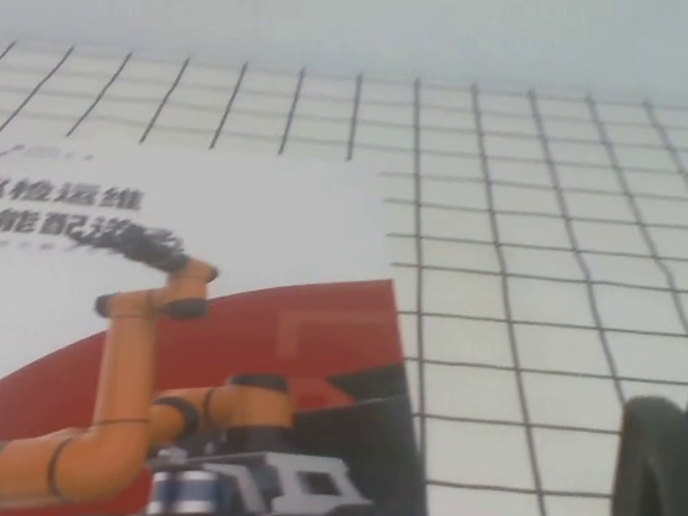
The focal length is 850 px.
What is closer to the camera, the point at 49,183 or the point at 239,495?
the point at 239,495

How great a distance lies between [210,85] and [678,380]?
441 mm

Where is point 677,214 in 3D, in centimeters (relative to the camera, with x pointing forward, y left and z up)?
(56.6, -22.1, 2.9)

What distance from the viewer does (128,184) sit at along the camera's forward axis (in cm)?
41.0

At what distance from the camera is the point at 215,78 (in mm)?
716

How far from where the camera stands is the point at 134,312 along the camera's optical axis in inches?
12.94

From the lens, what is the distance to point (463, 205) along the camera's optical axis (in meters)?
0.554

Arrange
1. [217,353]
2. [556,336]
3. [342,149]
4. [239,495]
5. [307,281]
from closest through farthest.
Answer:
[239,495] → [217,353] → [307,281] → [556,336] → [342,149]

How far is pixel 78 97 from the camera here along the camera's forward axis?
66.0 cm

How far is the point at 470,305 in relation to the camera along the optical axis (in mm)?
459

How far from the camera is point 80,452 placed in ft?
0.870

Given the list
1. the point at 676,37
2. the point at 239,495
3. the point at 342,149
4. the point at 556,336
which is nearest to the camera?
the point at 239,495

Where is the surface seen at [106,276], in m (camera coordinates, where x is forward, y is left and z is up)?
(0.347, 0.096, -0.008)

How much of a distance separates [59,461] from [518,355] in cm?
24.0

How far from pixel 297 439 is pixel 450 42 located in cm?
51.5

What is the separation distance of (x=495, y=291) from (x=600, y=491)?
5.82 inches

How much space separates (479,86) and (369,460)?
1.719 feet

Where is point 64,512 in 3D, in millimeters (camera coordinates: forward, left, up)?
(244, 80, -73)

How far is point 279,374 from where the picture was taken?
0.306 metres

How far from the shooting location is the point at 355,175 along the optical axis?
44.1 centimetres

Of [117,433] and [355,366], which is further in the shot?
[355,366]

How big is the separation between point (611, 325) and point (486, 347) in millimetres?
75

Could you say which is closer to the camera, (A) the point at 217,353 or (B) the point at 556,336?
(A) the point at 217,353
